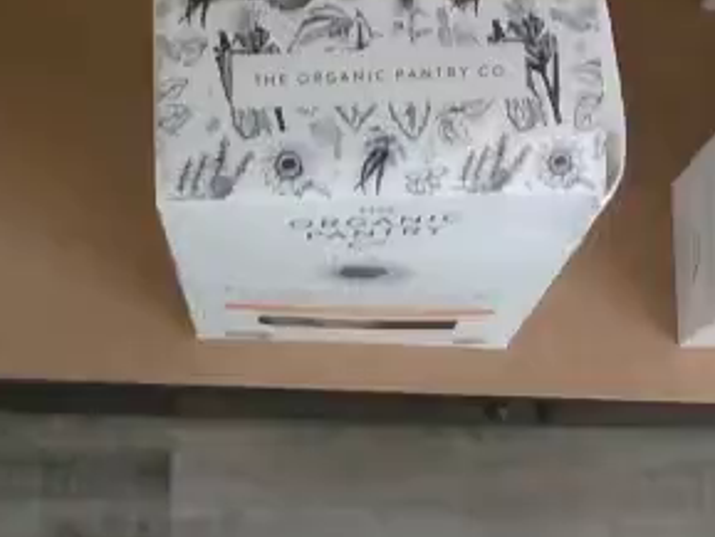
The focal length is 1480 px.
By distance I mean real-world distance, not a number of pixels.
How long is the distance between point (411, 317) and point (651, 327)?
112 mm

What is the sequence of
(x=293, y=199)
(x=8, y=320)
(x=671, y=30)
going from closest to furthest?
(x=293, y=199) → (x=8, y=320) → (x=671, y=30)

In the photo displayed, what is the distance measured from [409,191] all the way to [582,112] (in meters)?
0.049

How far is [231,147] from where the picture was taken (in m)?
0.396

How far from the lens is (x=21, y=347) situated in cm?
56.5

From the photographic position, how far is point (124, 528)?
621 mm

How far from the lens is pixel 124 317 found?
57.0 centimetres

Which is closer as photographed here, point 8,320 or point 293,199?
point 293,199

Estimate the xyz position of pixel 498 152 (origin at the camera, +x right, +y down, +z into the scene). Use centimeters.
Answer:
(3.7, -3.0, 39.7)

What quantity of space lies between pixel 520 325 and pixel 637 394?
65mm

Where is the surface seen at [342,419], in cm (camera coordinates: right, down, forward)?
(-0.6, 6.5, 63.6)

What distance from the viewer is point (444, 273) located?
462 millimetres

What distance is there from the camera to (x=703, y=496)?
634 millimetres

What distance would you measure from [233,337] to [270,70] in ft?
0.595

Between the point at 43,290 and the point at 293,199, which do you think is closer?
the point at 293,199

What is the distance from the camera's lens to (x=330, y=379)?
567mm

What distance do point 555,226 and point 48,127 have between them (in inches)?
9.66

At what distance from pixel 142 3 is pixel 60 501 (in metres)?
0.210

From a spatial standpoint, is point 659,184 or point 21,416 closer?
point 659,184

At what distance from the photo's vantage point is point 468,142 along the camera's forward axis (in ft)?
1.300

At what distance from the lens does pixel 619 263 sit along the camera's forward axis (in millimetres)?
582

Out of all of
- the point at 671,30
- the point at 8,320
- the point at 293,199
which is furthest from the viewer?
the point at 671,30

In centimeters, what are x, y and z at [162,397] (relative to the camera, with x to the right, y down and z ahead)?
(-8.4, 5.5, 63.3)
